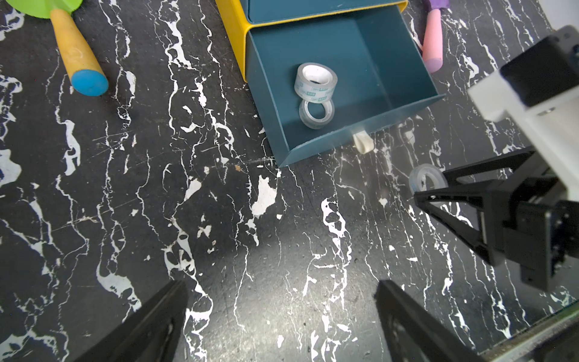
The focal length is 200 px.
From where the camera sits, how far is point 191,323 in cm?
18.3

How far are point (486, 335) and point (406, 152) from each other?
22.2 cm

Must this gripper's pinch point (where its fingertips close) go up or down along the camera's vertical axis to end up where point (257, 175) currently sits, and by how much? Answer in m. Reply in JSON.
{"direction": "up", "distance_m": 0.052}

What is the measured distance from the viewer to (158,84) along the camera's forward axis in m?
0.22

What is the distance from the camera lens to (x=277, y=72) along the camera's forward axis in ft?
0.81

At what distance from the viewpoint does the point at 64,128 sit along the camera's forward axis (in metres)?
0.20

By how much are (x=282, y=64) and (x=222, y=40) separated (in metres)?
0.08

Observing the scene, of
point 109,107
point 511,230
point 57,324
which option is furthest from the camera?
point 109,107

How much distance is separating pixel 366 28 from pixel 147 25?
0.27 meters

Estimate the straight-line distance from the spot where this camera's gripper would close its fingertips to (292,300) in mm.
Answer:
128

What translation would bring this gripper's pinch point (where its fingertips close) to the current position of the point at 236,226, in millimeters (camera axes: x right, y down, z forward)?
(-48, -3, 113)

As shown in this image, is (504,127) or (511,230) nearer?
(511,230)

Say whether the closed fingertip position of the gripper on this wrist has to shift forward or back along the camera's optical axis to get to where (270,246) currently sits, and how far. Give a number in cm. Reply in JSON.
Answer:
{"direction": "forward", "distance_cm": 11.5}

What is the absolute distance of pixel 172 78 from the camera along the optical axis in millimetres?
226

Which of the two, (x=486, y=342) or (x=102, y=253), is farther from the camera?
(x=486, y=342)

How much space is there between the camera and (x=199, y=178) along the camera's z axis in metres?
0.21

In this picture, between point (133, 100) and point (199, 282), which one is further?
point (133, 100)

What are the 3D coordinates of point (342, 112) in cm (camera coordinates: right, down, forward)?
(7.5, -7.7, 25.7)

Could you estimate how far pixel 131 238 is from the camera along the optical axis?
188 mm

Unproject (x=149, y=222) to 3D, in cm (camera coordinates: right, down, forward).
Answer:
(-12.7, 4.1, 19.3)

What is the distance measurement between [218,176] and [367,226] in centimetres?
17.7

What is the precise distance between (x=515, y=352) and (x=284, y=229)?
12.30 inches

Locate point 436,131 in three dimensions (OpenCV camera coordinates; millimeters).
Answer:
(218, -59, 287)

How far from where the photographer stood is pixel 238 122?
0.23 meters

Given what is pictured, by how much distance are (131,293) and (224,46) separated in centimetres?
26.4

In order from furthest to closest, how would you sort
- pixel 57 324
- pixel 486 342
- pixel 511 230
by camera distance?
pixel 486 342 → pixel 57 324 → pixel 511 230

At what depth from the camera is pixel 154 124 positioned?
0.697 ft
